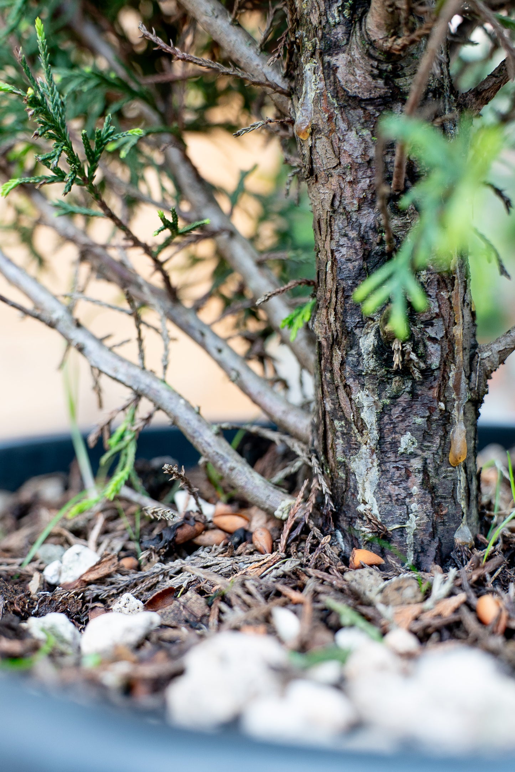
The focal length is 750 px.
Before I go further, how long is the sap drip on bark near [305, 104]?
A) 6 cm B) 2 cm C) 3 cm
B
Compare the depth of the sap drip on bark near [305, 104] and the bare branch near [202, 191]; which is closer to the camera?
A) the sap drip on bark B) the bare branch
A
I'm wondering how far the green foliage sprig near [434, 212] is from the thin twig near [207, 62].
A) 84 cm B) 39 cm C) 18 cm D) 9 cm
D
